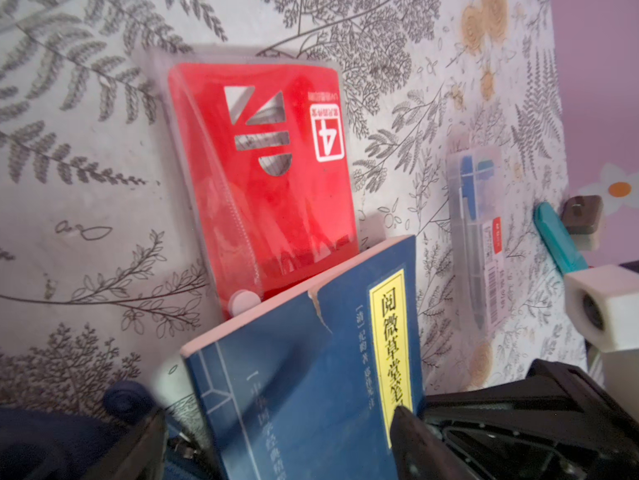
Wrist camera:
Question: From the end effector's own viewpoint, up or down to point at the flat red plastic pouch at pixel 273,172? Answer in a sentence.
Answer: For the jaws to point directly at the flat red plastic pouch at pixel 273,172, the camera frame direction is up.

Question: If the end effector travels 3 centimetres straight along where it's pointed, does it stop short of the flat red plastic pouch at pixel 273,172?
Answer: Yes.

Question: How much left-right adjustment before the fingers are lined up with the flat red plastic pouch at pixel 273,172? [centimetres] Answer in a sentence.
Answer: Lining my fingers up with the flat red plastic pouch at pixel 273,172 takes a sideways move of 0.2 centimetres to the left.

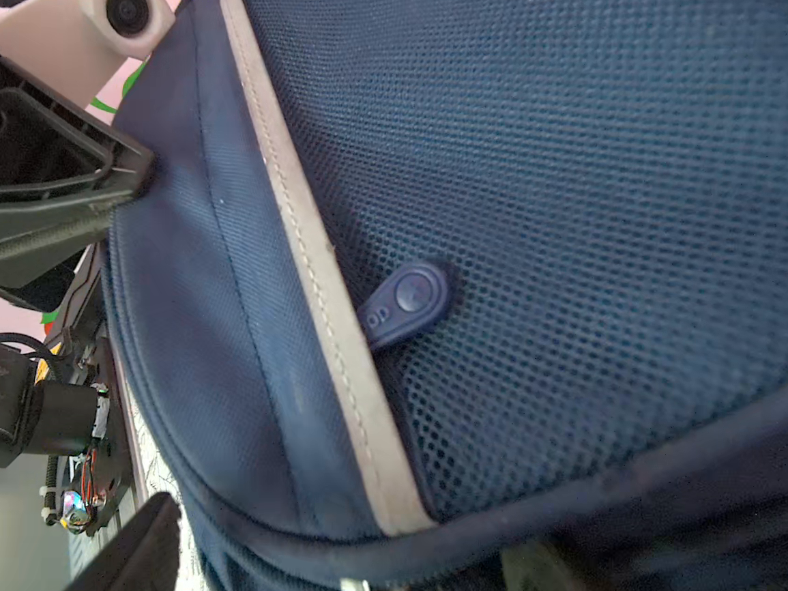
Question: From the end effector's own viewpoint, up or down to point at the student bag at pixel 613,177? Answer in a sentence.
Answer: For the jaws to point directly at the student bag at pixel 613,177, the camera frame direction is up.

Question: How much left-right adjustment before the fingers are lined up with the student bag at pixel 613,177? [centimetres] Answer in a sentence.
Answer: Lining my fingers up with the student bag at pixel 613,177 takes a sideways move of 4.7 centimetres to the right.

